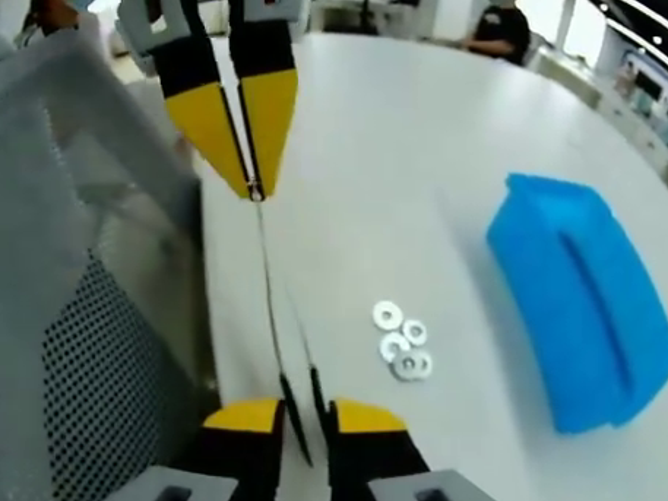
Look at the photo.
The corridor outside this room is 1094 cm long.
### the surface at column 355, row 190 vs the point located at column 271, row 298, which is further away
the surface at column 355, row 190

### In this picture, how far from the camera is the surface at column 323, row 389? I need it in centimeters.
14.1cm

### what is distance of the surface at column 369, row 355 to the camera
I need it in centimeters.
15.5cm

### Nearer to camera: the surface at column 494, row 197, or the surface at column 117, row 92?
the surface at column 117, row 92

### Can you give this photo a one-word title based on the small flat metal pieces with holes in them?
Washers

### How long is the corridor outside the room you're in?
The corridor is 1094 cm long.

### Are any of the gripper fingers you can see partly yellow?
Yes, the gripper fingers have yellow parts.

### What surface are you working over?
A white tabletop

